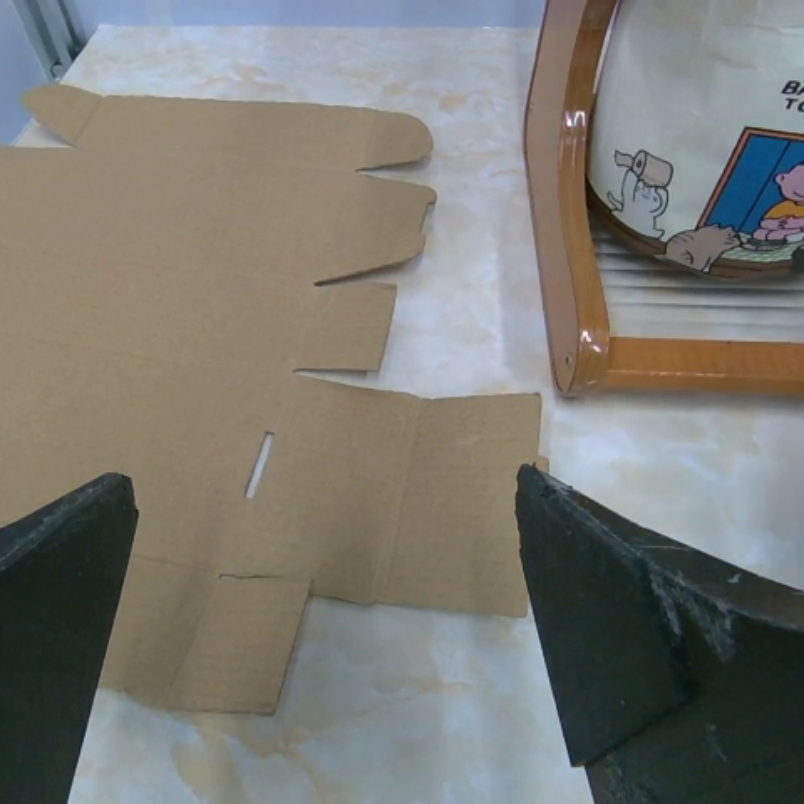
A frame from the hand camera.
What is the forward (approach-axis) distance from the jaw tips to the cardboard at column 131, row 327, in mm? 140 mm
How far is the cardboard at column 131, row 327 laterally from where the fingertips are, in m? left: 0.088 m
